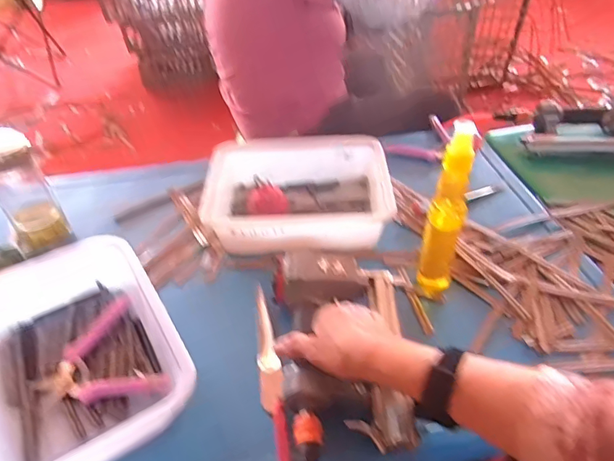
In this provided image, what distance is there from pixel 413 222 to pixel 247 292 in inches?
10.72

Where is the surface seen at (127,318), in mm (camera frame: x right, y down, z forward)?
(-226, 111, 579)

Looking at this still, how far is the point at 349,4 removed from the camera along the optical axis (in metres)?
0.85

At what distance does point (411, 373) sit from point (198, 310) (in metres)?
0.32

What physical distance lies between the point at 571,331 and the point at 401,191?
318 mm

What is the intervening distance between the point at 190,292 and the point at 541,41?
77.68 inches

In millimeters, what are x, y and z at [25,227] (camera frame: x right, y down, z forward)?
(-401, -4, 654)

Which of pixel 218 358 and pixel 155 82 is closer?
pixel 218 358

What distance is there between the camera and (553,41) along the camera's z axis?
1.96 metres

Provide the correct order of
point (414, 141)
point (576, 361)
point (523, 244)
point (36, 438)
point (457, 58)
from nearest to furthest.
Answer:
point (36, 438), point (576, 361), point (523, 244), point (414, 141), point (457, 58)

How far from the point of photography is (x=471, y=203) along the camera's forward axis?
78.2 cm

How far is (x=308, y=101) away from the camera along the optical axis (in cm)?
101.8

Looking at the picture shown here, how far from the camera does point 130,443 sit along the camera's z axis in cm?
46.1

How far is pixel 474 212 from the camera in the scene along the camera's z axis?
77.1cm

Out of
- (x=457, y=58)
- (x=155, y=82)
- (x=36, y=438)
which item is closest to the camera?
(x=36, y=438)

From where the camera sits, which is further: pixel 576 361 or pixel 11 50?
pixel 11 50

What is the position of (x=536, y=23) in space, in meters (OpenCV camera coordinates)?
(0.942, -0.848, 1.892)

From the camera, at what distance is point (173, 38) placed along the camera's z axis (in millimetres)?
1953

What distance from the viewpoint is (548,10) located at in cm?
184.9

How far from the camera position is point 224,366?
594mm

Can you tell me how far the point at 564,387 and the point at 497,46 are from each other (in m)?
1.94

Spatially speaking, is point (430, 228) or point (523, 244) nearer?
point (430, 228)

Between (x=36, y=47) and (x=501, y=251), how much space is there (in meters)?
2.48
